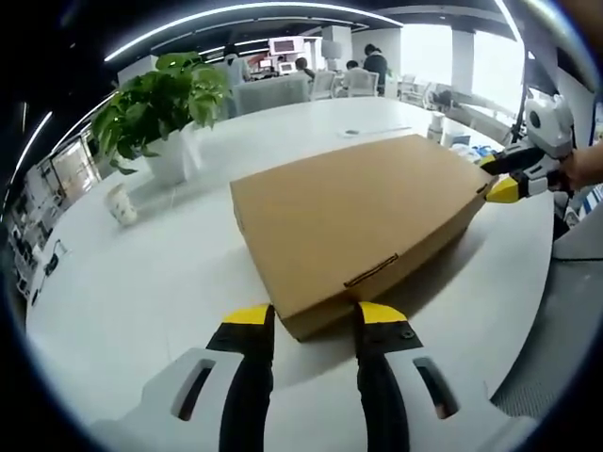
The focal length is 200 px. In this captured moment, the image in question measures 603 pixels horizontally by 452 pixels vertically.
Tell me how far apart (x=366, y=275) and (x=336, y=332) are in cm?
9.5

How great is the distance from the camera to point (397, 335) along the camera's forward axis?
0.232ft

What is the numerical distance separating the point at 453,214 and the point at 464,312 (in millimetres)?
121

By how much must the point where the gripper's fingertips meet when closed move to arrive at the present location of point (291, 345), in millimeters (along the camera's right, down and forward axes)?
(-15, 68, 33)

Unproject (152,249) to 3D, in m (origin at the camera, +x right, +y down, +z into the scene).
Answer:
(-0.264, 0.052, 0.253)

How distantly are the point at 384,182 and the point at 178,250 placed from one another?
0.946ft

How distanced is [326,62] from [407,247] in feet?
13.605

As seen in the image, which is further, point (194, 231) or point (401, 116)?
point (401, 116)

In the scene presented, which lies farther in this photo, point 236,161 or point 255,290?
point 236,161

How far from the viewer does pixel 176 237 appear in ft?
0.883

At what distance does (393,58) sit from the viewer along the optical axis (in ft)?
12.320

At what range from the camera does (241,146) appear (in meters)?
0.520

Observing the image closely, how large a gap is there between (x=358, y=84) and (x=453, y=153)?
3.009 metres

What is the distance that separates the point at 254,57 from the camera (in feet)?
14.819

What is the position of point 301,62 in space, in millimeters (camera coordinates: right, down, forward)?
(-131, -2220, 2218)

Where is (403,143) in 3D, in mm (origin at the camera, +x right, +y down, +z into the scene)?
(126, -100, 234)

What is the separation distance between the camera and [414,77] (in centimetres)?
342.1

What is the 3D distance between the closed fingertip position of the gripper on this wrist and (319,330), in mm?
71

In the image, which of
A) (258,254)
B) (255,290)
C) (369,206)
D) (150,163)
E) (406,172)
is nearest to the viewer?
(258,254)

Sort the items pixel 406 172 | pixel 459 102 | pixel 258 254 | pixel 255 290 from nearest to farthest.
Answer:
pixel 258 254
pixel 406 172
pixel 255 290
pixel 459 102

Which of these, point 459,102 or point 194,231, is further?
point 459,102

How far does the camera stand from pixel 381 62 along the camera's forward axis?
251.0cm

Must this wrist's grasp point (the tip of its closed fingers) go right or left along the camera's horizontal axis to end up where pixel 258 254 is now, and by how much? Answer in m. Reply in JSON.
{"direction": "left", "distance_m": 0.030}

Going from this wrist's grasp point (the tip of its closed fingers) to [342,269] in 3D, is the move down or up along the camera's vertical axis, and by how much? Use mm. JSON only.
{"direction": "up", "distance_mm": 21}

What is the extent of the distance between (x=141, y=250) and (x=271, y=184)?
0.282m

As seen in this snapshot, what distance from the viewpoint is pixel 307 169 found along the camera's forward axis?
19.4 cm

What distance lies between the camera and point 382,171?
0.184 metres
